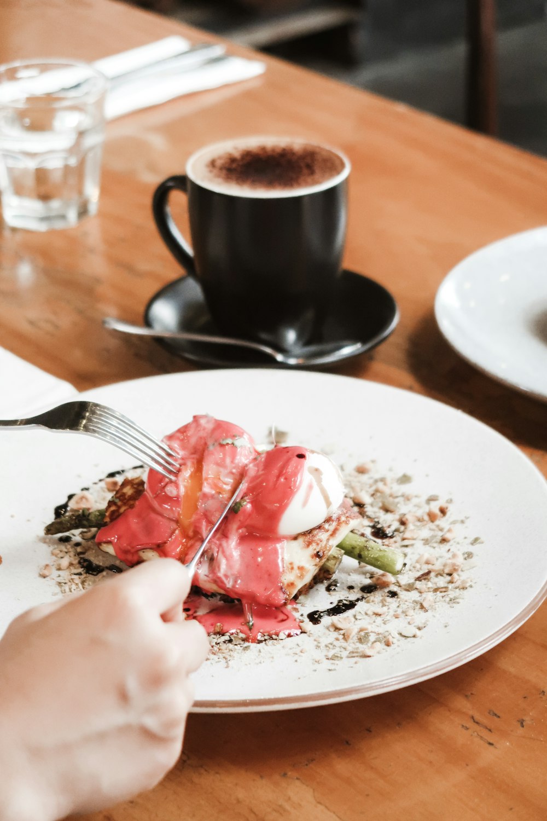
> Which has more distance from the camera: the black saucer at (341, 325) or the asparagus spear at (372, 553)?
The black saucer, by depth.
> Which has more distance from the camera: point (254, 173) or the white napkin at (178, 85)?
The white napkin at (178, 85), by depth.
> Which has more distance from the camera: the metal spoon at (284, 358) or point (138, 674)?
The metal spoon at (284, 358), by depth.
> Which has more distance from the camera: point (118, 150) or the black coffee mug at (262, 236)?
Point (118, 150), by depth.
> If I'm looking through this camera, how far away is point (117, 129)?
I'd estimate 104.1 cm.
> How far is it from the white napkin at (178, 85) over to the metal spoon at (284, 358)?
Estimated: 43.1 cm.
